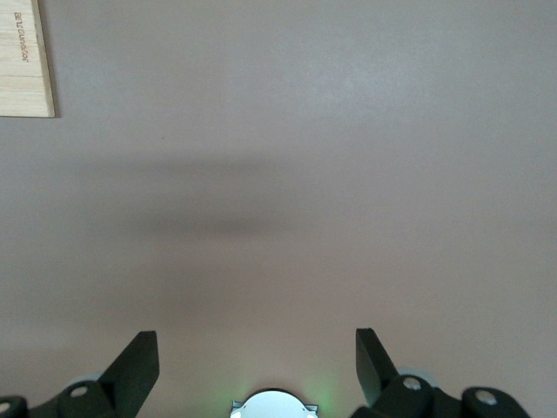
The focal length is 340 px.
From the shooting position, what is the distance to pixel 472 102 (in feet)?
1.764

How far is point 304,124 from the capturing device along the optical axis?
22.04 inches

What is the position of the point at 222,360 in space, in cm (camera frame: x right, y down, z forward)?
(-12.1, 31.0, 69.5)

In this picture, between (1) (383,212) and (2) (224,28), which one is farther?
(1) (383,212)

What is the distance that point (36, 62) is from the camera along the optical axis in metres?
0.541

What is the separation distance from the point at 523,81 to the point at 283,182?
0.413 meters

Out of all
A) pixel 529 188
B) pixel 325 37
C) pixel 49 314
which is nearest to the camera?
pixel 325 37

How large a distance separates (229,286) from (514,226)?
52.9 centimetres

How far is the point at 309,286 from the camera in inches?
25.21

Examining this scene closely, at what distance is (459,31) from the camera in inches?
20.10

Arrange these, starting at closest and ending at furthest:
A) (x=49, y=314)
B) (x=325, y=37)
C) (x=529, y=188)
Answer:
(x=325, y=37) < (x=529, y=188) < (x=49, y=314)

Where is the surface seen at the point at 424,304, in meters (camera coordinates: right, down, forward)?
(0.274, 0.179, 0.640)

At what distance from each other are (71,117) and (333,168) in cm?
45.9

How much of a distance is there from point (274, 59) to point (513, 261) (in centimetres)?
55.2

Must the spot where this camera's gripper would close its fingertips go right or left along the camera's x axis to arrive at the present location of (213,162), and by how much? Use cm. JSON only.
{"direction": "left", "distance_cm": 10.5}

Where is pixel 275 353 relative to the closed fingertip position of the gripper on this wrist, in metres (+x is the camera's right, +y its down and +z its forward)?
(0.000, 0.233, 0.521)

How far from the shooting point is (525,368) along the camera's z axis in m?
0.668

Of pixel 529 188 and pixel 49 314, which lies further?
pixel 49 314

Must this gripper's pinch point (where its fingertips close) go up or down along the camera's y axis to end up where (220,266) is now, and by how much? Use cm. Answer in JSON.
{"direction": "down", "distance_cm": 4.7}

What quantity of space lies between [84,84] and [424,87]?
1.830 feet

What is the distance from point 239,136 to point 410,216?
0.329 metres

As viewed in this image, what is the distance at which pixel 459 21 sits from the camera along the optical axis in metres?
0.507

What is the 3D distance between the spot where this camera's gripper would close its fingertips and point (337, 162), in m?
0.447

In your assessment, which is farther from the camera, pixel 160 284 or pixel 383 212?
pixel 160 284

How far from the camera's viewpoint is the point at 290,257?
2.054ft

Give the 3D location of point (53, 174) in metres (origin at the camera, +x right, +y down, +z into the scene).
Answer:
(-0.411, -0.065, 0.604)

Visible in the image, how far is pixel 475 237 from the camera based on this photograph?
1.964 ft
